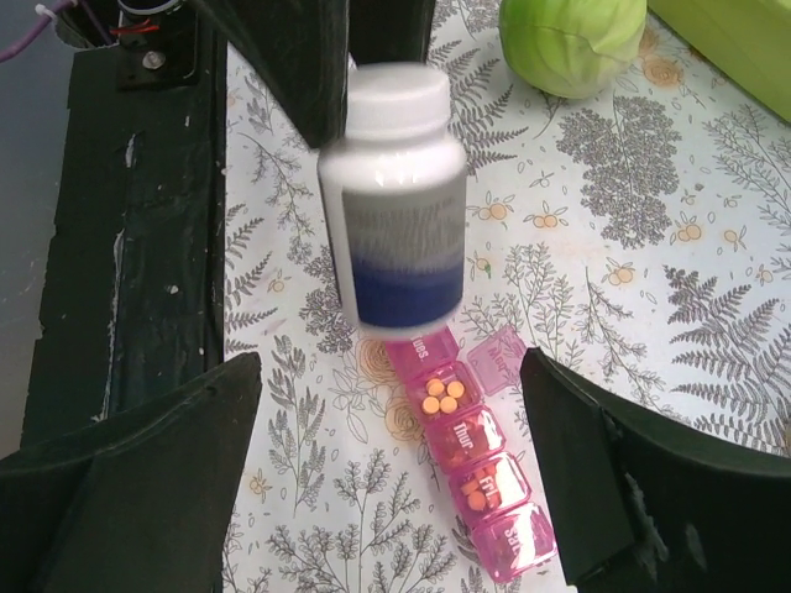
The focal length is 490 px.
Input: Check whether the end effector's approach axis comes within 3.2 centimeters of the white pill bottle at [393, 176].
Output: No.
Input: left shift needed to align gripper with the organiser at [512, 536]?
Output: No.
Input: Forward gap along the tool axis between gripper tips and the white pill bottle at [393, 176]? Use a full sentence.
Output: Depth-wise, along the approach, the white pill bottle at [393, 176] lies in front of the fingers by 3.6 centimeters.
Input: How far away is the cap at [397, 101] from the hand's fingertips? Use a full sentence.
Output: The separation between the fingertips and the cap at [397, 101] measures 7.6 centimeters.
